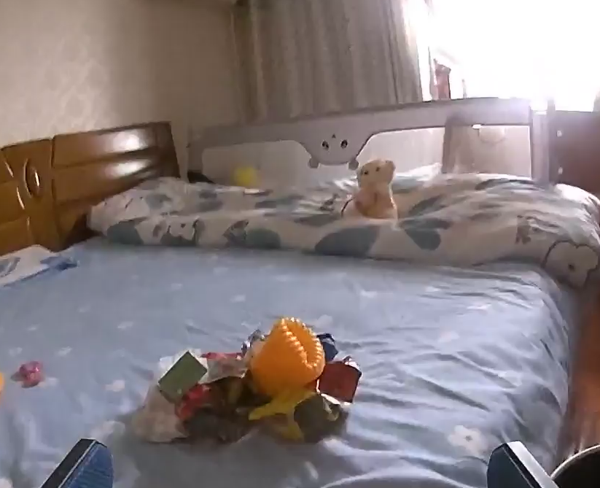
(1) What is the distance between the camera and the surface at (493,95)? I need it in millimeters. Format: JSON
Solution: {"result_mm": 1475}
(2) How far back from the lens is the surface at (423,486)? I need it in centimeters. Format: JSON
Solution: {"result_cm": 28.9}
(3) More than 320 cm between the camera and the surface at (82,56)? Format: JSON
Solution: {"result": false}
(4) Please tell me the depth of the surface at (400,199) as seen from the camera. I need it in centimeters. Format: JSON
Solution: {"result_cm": 118.8}
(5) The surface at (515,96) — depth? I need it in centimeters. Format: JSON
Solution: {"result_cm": 141.5}
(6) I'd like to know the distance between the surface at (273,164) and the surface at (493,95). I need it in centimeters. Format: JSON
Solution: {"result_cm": 102.9}
